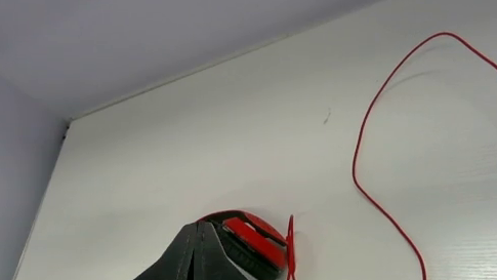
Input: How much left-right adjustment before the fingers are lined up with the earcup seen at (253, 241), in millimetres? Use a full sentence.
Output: The left/right displacement of the earcup seen at (253, 241) relative to the tool tip is 48 mm right.
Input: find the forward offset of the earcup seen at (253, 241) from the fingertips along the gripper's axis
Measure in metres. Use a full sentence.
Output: Projected onto the approach axis, the distance from the fingertips to the earcup seen at (253, 241) comes to 0.143 m.
